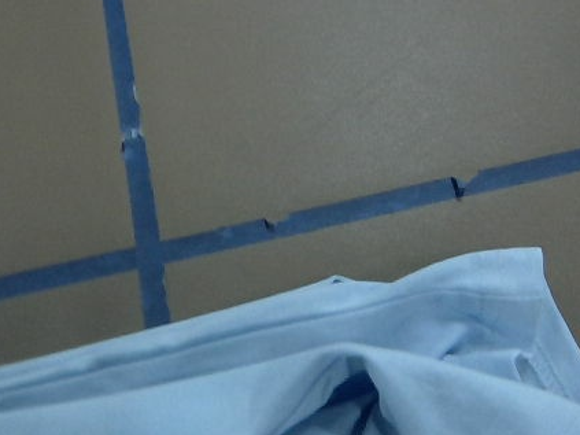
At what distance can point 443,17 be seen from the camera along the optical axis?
1.001 feet

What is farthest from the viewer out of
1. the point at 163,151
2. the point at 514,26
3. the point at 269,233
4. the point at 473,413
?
the point at 514,26

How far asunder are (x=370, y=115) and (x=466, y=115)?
0.042 meters

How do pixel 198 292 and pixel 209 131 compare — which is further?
pixel 209 131

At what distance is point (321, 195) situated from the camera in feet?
0.855

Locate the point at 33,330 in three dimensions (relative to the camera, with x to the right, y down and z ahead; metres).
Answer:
(-0.096, 0.042, 0.238)

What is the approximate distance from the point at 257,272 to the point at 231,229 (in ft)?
0.072

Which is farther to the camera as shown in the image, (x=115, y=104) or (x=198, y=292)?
(x=115, y=104)

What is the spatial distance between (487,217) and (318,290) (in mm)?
75

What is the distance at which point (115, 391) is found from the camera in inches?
8.67

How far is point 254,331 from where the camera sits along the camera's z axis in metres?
0.225

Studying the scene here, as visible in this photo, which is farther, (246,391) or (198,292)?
(198,292)

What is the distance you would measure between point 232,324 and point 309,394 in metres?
0.037

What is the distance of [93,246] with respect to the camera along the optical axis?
25.4 cm

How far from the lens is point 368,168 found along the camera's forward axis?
266 millimetres

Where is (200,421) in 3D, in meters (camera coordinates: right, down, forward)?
(-0.029, 0.067, 0.210)

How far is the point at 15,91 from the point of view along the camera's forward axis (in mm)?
295

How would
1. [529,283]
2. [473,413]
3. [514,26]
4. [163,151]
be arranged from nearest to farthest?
[473,413], [529,283], [163,151], [514,26]

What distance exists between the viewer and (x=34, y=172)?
0.273m

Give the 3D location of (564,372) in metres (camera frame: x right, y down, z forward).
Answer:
(0.094, 0.053, 0.221)

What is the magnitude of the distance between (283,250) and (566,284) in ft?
0.350

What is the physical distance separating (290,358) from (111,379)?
0.207ft

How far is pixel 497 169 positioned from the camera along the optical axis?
10.35 inches
